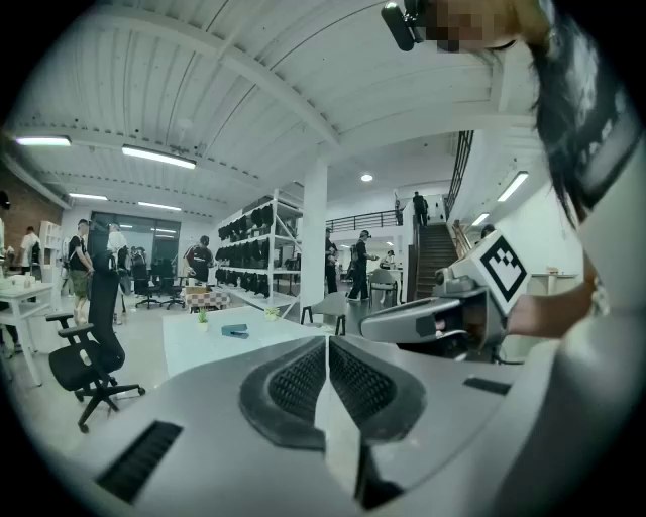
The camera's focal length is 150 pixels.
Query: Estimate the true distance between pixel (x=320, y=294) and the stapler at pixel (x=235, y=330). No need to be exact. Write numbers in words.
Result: One hundred fifty-one centimetres.
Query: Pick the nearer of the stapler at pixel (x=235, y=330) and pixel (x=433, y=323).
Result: Pixel (x=433, y=323).
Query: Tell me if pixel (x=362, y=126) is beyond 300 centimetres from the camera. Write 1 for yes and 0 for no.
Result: 0
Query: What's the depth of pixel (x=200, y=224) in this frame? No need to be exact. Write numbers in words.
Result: Four hundred sixty-six centimetres.
